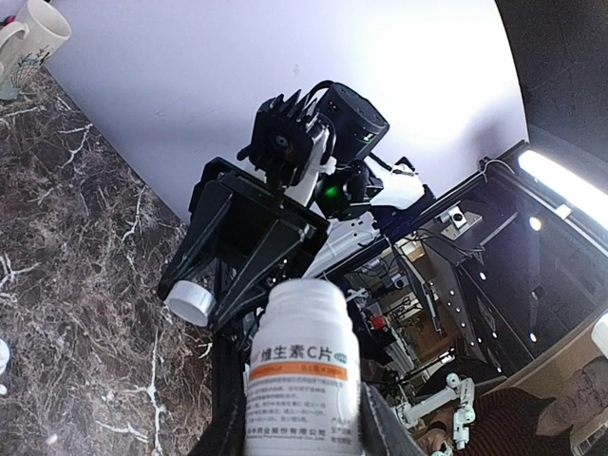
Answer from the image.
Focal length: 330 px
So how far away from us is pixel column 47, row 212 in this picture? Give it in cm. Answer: 34.4 cm
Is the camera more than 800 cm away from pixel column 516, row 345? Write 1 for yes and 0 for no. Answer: 0
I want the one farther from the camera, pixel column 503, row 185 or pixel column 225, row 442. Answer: pixel column 503, row 185
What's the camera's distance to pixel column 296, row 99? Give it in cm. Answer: 15.7 cm
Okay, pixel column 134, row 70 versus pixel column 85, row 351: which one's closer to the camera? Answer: pixel column 85, row 351
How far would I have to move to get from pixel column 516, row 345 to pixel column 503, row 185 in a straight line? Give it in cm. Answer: 519.8 cm
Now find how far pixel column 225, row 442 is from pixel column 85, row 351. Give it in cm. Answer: 32.9 cm
